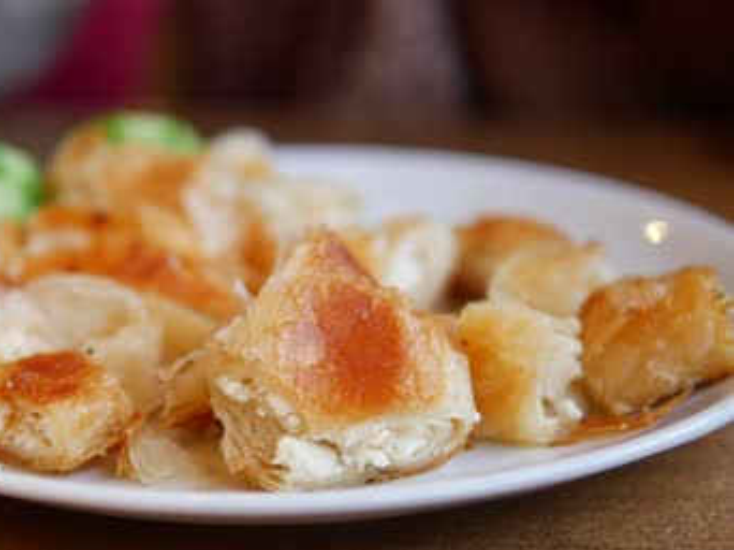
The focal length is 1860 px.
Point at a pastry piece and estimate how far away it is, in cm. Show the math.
Pixel: (335, 379)
Endpoints: (211, 344), (477, 420)
Apparent size = sqrt((477 - 211)^2 + (420 - 344)^2) = 277 px
Physical size: about 5.6 cm
Depth = focal length * physical size / apparent size = 1860 * 5.6 / 277 = 37.6 cm
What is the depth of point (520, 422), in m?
0.392
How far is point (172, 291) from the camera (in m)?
0.444
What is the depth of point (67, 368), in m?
0.402
